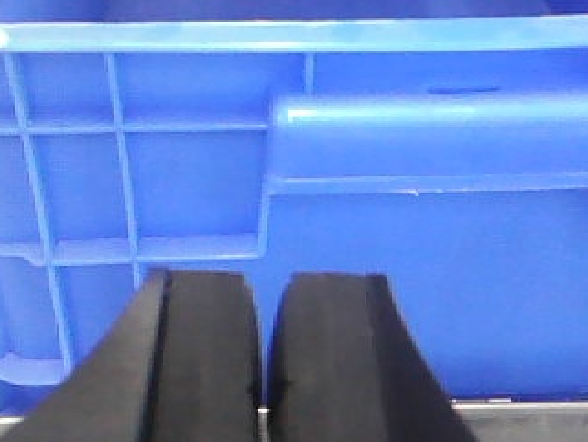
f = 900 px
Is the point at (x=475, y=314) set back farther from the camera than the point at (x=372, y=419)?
yep
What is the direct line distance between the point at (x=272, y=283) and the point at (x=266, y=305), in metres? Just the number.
0.017
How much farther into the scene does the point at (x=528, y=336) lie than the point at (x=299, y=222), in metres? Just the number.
0.042
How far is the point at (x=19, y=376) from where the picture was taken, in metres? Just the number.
0.309
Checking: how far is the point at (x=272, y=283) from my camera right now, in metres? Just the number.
0.296
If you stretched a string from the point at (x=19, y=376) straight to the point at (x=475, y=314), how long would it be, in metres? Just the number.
0.155
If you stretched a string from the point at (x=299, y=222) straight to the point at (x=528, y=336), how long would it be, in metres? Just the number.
0.096
